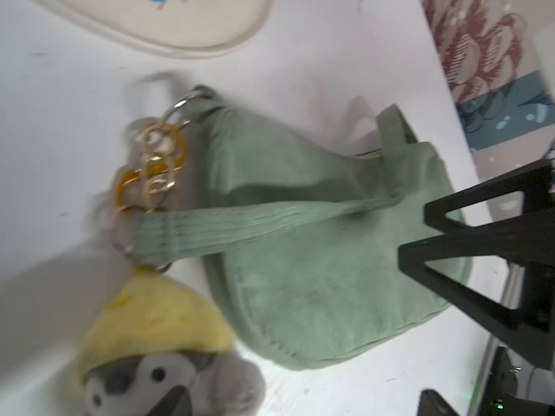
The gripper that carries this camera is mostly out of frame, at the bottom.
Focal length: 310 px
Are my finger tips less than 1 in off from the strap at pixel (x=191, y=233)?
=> no
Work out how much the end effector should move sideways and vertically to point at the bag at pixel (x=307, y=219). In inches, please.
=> right 0.0 in, up 0.3 in
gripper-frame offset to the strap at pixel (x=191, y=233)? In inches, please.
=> left 2.1 in, up 0.8 in, forward 2.5 in
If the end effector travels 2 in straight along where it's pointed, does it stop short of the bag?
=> yes
